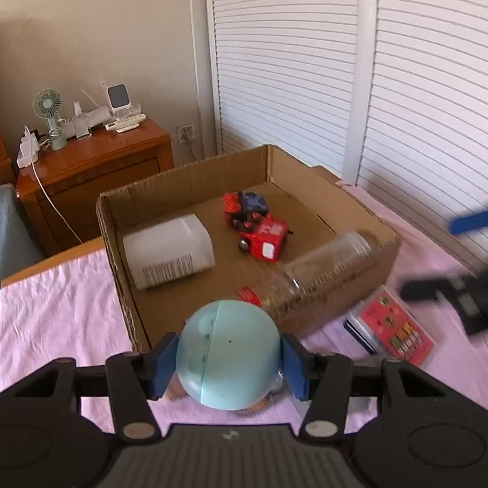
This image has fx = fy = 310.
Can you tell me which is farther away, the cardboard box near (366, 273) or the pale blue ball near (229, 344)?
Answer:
the cardboard box
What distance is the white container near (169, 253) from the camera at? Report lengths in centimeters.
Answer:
around 28.8cm
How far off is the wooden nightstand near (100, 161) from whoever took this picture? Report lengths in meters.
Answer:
around 0.762m
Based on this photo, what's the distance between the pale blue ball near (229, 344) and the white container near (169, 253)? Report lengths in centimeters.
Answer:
around 16.9cm
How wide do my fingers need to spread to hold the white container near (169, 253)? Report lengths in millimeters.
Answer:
around 82mm
